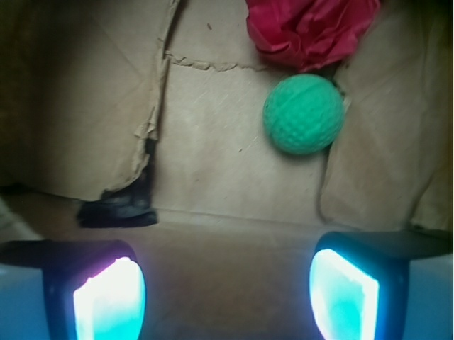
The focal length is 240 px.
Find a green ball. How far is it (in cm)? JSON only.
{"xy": [303, 110], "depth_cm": 10.0}
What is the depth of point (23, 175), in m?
0.145
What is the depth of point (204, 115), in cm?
13.7
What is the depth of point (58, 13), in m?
0.137
